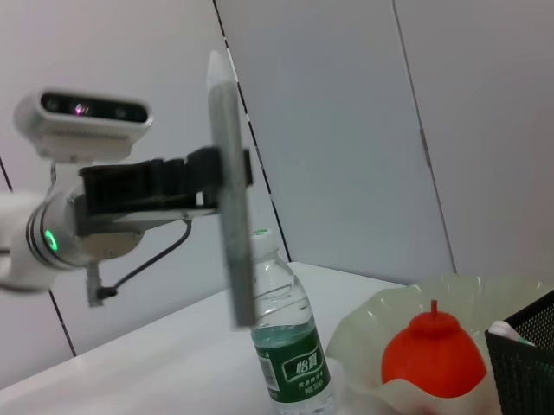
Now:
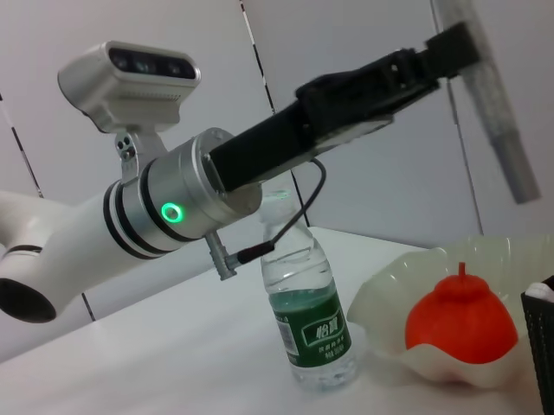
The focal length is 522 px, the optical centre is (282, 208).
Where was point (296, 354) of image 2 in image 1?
[277, 389]
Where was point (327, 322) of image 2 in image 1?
[307, 358]
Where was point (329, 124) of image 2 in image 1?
moved
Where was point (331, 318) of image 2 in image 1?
[311, 354]
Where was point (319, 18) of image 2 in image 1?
[301, 65]
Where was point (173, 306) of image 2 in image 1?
[155, 341]
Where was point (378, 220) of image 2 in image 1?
[358, 256]
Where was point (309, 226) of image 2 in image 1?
[291, 261]
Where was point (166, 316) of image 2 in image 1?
[148, 351]
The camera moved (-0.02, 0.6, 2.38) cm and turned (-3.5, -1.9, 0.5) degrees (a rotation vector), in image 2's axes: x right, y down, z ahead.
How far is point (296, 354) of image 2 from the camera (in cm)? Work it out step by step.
Match in image 1: (277, 389)
Lens distortion: small
With the camera's turn undone = (277, 389) rotated by (3.5, 1.9, -0.5) degrees = (296, 354)
Shift in x = 296 - 296 = 0 px, too small to triangulate
Depth by eye: about 45.5 cm
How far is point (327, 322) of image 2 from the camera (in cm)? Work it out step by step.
Match in image 1: (307, 358)
Lens distortion: small
With the camera's turn undone = (307, 358) rotated by (3.5, 1.9, -0.5) degrees = (325, 324)
Shift in x = 325 - 327 = -2 px, too small to triangulate
Depth by eye: about 44.3 cm
